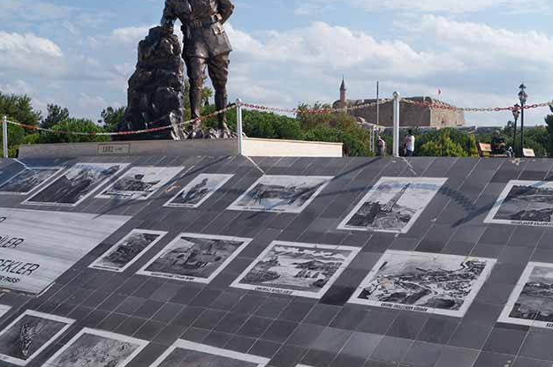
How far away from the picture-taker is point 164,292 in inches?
346

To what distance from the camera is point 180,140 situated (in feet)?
46.2

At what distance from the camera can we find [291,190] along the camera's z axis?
10439 mm

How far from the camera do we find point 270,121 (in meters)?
41.3

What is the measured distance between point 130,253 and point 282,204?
2.48 m

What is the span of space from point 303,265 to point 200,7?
8443 mm

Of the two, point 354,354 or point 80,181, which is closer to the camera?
point 354,354

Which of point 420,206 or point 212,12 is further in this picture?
point 212,12

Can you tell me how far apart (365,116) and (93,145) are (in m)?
65.1

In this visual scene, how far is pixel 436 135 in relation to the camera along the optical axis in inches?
1949

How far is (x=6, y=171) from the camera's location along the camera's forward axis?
53.6 ft

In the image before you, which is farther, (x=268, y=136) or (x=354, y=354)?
(x=268, y=136)

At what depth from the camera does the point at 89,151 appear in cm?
1597

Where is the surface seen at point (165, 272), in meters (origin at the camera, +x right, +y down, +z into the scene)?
(-1.58, 1.27, 9.31)

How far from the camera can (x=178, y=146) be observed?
14.2m

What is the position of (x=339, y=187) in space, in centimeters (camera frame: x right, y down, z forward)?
(98, 6, 1000)

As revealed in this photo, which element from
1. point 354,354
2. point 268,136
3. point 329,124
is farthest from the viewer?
point 329,124

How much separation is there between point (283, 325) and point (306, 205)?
283cm

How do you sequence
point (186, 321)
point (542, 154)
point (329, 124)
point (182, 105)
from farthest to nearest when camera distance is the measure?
point (329, 124) > point (542, 154) > point (182, 105) > point (186, 321)

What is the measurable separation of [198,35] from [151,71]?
1788mm

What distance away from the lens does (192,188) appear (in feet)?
38.5

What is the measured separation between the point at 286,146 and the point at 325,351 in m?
8.06

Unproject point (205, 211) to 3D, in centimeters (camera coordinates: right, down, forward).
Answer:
(-115, 46, 1067)
